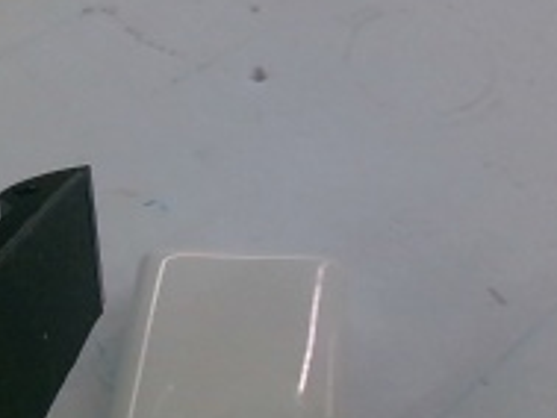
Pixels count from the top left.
> the depth at the spot at (443, 219)? Reply in plain English.
Somewhere near 6.9 inches.
> Range to the spot at (343, 60)? Reply in plain English.
That's 8.4 inches.
> Say whether the spot at (502, 183) is located less than 3 inches from the camera that shot this.
no
> The spot at (251, 157) closer than the spot at (478, 398)?
no
